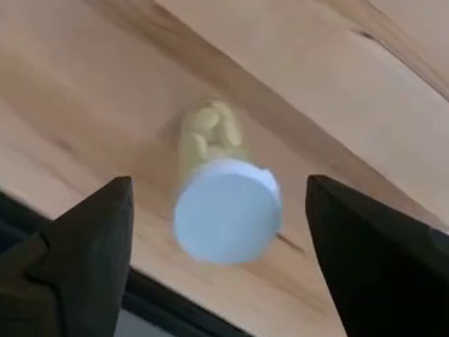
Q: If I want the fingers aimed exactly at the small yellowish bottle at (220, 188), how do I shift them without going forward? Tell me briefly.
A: Move 2 millimeters left and 6 millimeters up to align with the small yellowish bottle at (220, 188).
